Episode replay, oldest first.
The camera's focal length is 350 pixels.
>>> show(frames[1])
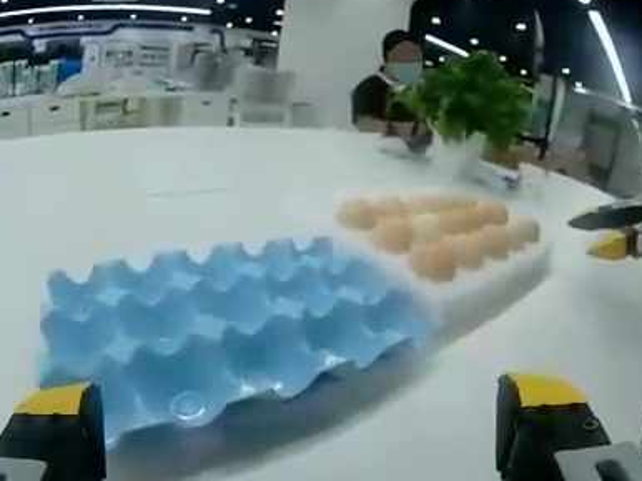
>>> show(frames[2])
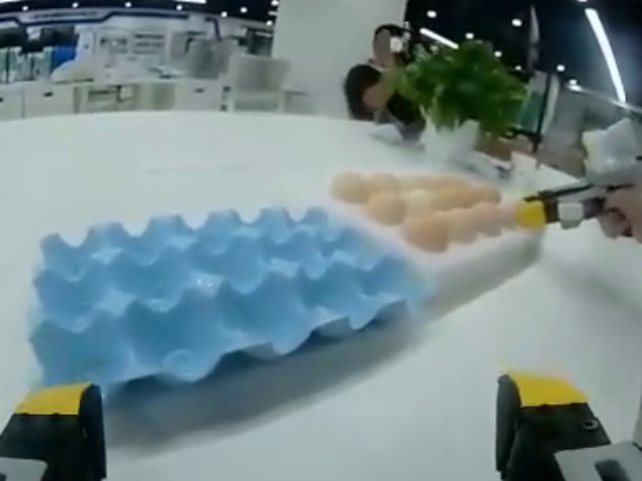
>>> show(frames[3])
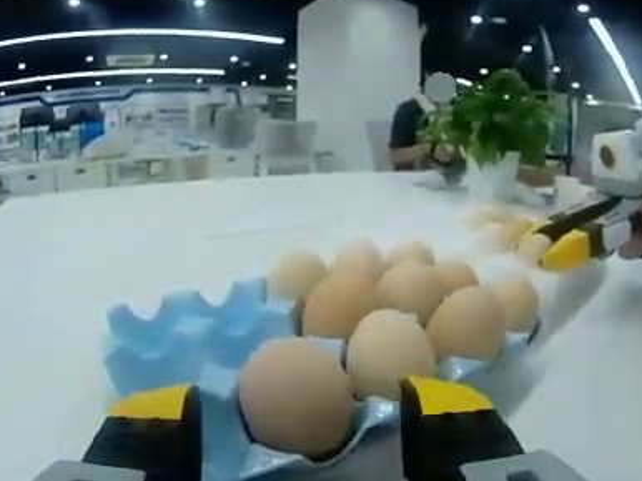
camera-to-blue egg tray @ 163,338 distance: 6.6 inches
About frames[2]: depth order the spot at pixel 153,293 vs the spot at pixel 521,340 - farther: the spot at pixel 521,340
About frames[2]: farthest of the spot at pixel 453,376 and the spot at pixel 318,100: the spot at pixel 318,100
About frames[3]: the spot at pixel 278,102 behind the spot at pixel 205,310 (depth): 190.2 inches
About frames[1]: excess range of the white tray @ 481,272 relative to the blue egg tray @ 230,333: 4.9 inches
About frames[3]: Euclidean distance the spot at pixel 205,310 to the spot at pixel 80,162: 100.0 inches
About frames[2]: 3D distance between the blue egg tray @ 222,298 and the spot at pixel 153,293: 1.8 inches
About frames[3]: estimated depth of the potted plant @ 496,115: 28.7 inches
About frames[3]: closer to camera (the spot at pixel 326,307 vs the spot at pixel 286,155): the spot at pixel 326,307
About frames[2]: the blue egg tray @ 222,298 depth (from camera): 7.0 inches
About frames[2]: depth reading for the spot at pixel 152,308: 6.4 inches
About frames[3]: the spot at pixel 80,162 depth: 80.8 inches
